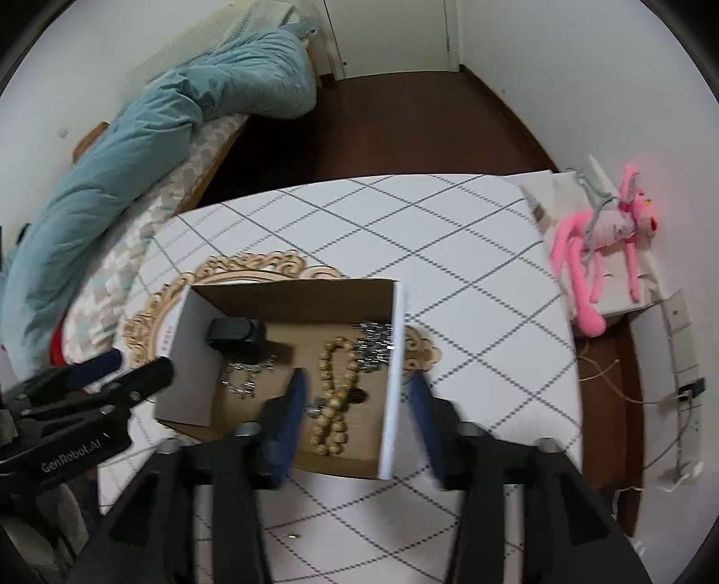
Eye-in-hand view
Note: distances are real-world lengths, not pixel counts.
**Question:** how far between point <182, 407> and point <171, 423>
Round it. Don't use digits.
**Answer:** Two centimetres.

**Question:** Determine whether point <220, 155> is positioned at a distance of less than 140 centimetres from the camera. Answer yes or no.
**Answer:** Yes.

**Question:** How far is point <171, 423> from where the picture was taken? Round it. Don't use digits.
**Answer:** Seventeen centimetres.

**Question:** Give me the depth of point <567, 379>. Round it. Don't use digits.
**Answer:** Eighteen centimetres.

